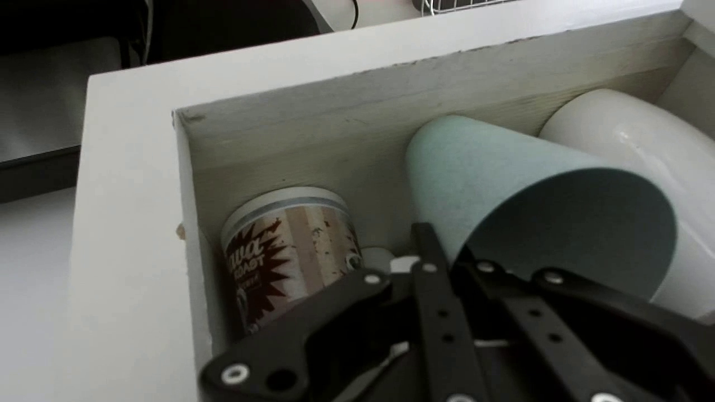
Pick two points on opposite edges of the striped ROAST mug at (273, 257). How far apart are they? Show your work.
Real span ≈ 8.3 cm
Edge pixels: (228, 272), (354, 231)
Apparent span = sqrt((354 - 228)^2 + (272 - 231)^2) = 133 px
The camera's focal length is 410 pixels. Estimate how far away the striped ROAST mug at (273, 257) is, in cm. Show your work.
Depth = focal length * real span / apparent span = 410 * 8.3 / 133 = 25.6 cm
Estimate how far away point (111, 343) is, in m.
0.127
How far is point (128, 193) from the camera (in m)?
0.161
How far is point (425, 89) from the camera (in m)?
0.233
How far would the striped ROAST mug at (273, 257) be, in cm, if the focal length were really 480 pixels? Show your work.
Depth = focal length * real span / apparent span = 480 * 8.3 / 133 = 30.0 cm
